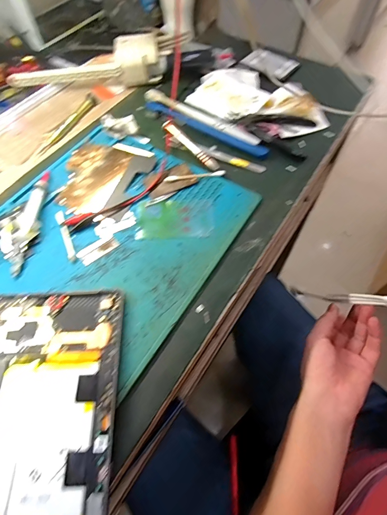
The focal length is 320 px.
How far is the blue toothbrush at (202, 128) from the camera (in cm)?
43.1
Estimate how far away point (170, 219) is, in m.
0.35
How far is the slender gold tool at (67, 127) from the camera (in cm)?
44.4
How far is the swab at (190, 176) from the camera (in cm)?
38.6
